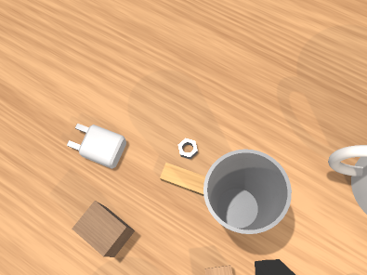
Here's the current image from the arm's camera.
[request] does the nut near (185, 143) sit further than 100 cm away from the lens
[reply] No
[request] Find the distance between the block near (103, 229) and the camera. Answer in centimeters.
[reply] 37.4 cm
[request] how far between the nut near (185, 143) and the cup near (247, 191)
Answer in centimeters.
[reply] 8.4 cm
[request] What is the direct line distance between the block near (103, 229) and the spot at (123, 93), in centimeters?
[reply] 16.9 cm
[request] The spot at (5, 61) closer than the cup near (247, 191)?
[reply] No
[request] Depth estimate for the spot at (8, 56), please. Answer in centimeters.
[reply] 49.4 cm
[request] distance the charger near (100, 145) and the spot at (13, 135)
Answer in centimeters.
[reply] 11.9 cm
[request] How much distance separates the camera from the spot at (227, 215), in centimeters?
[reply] 41.4 cm
